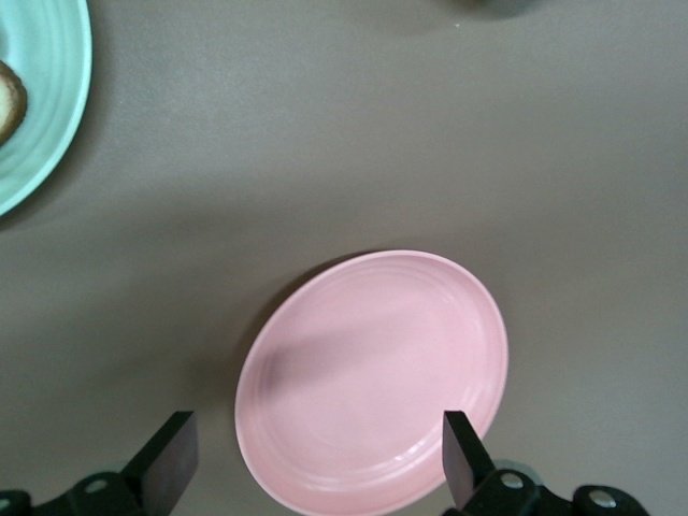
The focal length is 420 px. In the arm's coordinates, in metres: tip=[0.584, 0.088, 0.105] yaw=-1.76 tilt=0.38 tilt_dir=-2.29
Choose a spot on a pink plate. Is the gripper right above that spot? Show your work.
Pink plate: pixel (390, 341)
Where the gripper would land: (277, 325)
Offset right in the image: about 0.082 m
Offset up in the image: about -0.033 m
Image right, in the arm's axes = (cos(yaw), sin(yaw)) = (cos(-1.76), sin(-1.76)) = (-0.188, -0.982)
Image up, in the arm's axes = (-sin(yaw), cos(yaw)) = (0.982, -0.188)
Move = offset right * image right + offset up * image up = 0.082 * (-0.188, -0.982) + (-0.033) * (0.982, -0.188) = (-0.048, -0.074) m
New position = tip + move = (0.584, 0.088) + (-0.048, -0.074) = (0.536, 0.014) m
Distance to move = sqrt((-0.048)^2 + (-0.074)^2) = 0.088 m
Lined up (within 0.02 m)? 0.088 >= 0.02, so no
